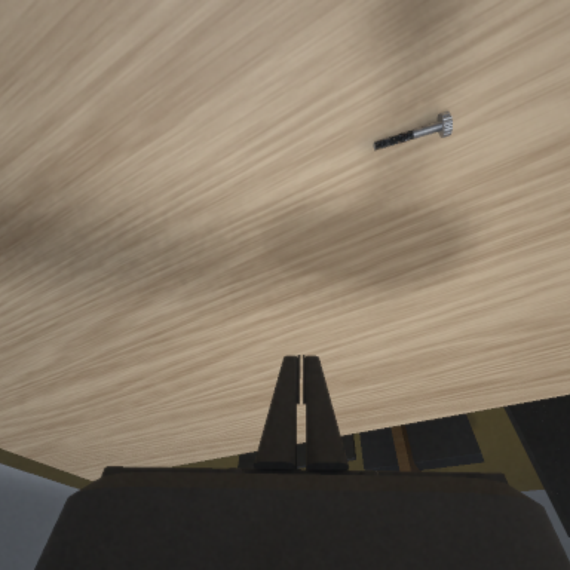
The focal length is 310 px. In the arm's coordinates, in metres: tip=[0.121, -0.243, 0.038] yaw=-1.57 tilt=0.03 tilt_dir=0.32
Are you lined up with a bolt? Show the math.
Bolt: pixel (438, 125)
Where the gripper would land: (303, 228)
Gap right in the image ≈ 0.068 m
Gap up in the image ≈ 0.065 m
Image right, in the arm's axes = (cos(yaw), sin(yaw)) = (cos(-1.57), sin(-1.57)) = (0.001, -1.000)
Image up, in the arm's axes = (-sin(yaw), cos(yaw)) = (1.000, 0.001)
Move = gap right × image right + gap up × image up = 0.068 × (0.001, -1.000) + 0.065 × (1.000, 0.001) = (0.065, -0.068) m
New position = tip + move = (0.121, -0.243) + (0.065, -0.068) = (0.186, -0.311) m
Distance to move = √(0.065² + (-0.068)²) = 0.094 m
Lined up (within 0.02 m)? 0.094 ≥ 0.02, so no
